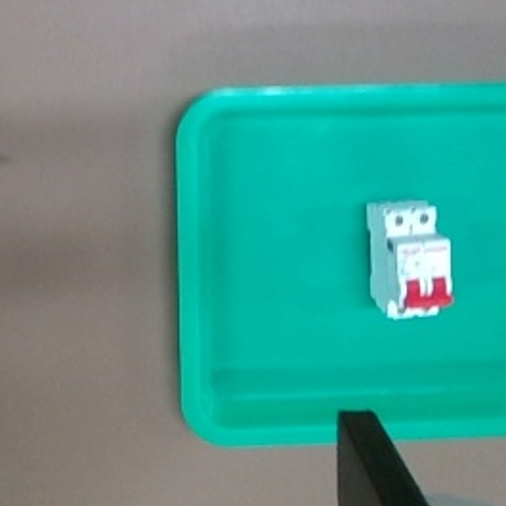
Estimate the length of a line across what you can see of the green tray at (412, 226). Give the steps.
Physical size ≈ 26.1 cm
Endpoints: (410, 87), (416, 436)
Size in the image = √((416 − 410)² + (436 − 87)²) = 349 px
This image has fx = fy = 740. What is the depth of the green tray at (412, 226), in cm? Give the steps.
Distance from the camera = focal length × physical size ÷ size in the image = 740 × 26.1 ÷ 349 = 55.3 cm
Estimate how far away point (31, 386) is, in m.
0.56
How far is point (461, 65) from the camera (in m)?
0.53
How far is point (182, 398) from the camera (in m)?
0.55
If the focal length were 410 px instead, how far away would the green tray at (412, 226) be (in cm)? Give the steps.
Distance from the camera = focal length × physical size ÷ size in the image = 410 × 26.1 ÷ 349 = 30.7 cm
